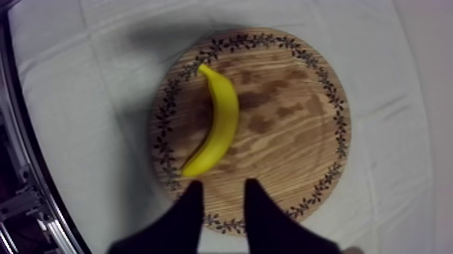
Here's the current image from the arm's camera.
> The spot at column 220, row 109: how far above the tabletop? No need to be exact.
28 mm
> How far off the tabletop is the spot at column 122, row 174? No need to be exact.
0 mm
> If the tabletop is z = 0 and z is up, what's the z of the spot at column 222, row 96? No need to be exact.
27 mm
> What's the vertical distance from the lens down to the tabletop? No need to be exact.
356 mm
